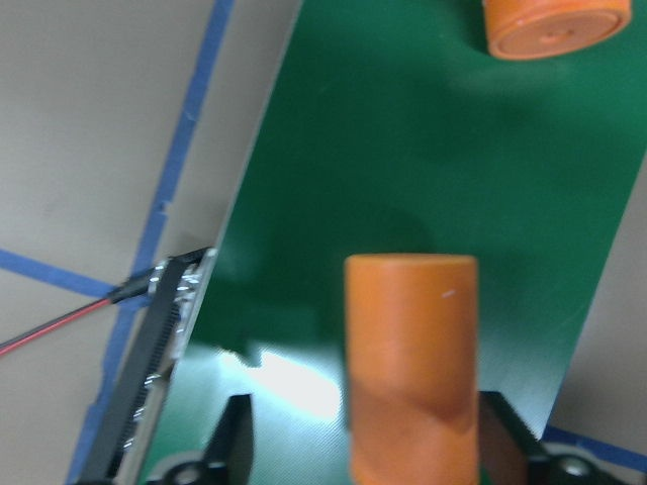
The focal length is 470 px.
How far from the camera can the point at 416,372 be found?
0.150m

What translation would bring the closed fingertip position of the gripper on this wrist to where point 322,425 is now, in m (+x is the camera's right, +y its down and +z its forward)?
(-0.014, 0.015, 0.027)

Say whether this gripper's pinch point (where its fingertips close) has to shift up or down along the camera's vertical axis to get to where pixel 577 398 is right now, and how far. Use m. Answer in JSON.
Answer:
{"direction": "down", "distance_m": 0.031}

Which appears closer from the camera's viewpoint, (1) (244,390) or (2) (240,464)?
(2) (240,464)

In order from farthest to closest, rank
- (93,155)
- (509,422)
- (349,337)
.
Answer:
(93,155) → (349,337) → (509,422)

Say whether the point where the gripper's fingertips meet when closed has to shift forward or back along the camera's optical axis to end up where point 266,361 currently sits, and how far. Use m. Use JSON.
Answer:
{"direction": "forward", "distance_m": 0.026}

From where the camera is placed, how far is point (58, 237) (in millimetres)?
253

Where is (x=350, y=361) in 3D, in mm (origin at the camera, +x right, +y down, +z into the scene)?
(9, 42, 169)

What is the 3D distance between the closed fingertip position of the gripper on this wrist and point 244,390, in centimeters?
5.2

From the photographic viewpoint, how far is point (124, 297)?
24.9cm

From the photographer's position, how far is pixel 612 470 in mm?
266

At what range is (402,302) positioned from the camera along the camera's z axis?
15.1 centimetres

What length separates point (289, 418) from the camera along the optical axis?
0.614 feet

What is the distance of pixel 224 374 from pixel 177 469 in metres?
0.074

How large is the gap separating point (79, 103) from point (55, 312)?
4.48 inches

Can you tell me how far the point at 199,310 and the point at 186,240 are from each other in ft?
0.266

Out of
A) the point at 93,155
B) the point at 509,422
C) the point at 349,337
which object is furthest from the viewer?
the point at 93,155

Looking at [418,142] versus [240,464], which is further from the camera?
[418,142]

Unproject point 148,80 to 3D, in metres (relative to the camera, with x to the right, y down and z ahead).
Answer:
(-0.096, -0.088, 0.252)

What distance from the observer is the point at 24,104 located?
25.0 centimetres

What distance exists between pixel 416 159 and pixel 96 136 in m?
0.174

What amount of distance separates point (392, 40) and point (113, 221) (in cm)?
17.2

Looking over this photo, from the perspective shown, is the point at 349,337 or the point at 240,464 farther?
the point at 349,337

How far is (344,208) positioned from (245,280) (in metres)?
0.048

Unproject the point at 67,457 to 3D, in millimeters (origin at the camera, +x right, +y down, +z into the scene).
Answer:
(-143, 118, 258)

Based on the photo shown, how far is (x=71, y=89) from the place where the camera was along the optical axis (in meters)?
0.250

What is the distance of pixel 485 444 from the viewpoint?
0.498ft
